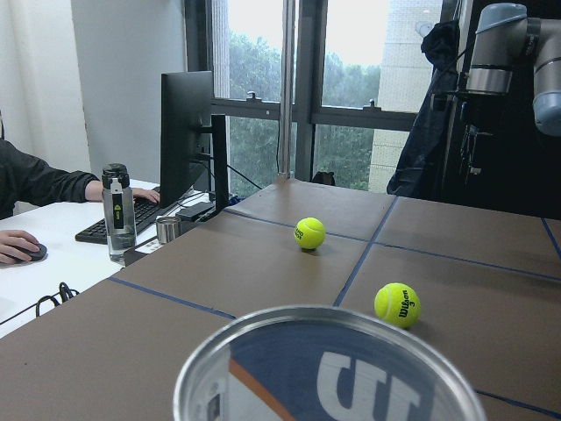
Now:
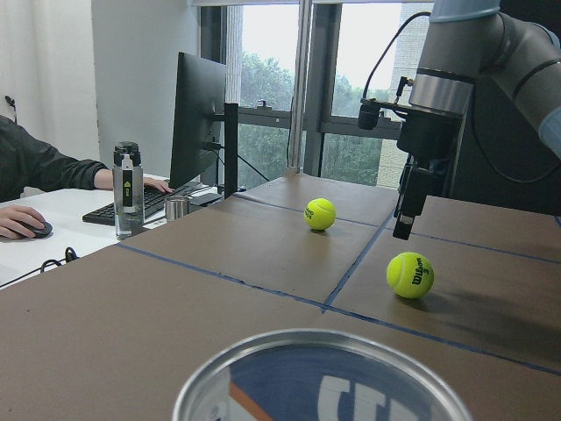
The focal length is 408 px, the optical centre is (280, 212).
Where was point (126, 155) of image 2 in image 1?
[115, 179]
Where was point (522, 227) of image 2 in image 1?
[509, 234]
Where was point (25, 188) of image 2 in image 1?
[17, 202]
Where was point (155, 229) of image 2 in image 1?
[148, 256]
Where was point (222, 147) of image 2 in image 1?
[211, 158]
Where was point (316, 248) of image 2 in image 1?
[307, 272]
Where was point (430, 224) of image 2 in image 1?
[419, 237]
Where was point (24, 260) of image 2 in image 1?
[21, 289]
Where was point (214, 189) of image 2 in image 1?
[206, 195]
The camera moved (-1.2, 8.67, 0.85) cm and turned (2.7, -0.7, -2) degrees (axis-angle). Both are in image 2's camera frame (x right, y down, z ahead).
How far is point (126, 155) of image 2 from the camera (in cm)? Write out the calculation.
Same point in image 1: (115, 179)
Lens distortion: small
Without the rotation = (115, 179) rotated by (-2.7, 0.7, 2) degrees = (122, 193)
Shift in y = 193 - 155 = 38 px
Pixels from centre = 193 - 212 = -19 px
Depth = (focal length * move down - pixels from centre * move ahead) / shift = (408 * 8.67 - (-19) * 0.85) / 38 = (3537.36 - (-16.15)) / 38 = 3553.51 / 38 = 93.5 cm
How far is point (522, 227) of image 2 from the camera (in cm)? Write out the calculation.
Same point in image 1: (509, 234)
Lens distortion: small
Without the rotation = (509, 234) rotated by (-2.7, 0.7, 2) degrees = (515, 262)
Shift in y = 262 - 227 = 35 px
Pixels from centre = 262 - 212 = 50 px
Depth = (focal length * move down - pixels from centre * move ahead) / shift = (408 * 8.67 - 50 * 0.85) / 35 = (3537.36 - 42.5) / 35 = 3494.86 / 35 = 99.9 cm
